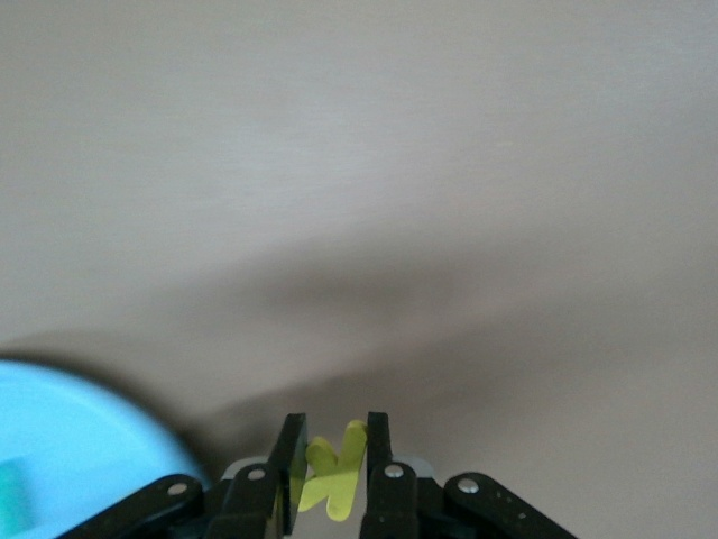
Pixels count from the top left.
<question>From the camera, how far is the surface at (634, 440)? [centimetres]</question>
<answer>22.6 cm</answer>
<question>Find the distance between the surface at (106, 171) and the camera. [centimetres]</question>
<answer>19.0 cm</answer>
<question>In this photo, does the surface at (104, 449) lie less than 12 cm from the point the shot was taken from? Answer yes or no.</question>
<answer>no</answer>
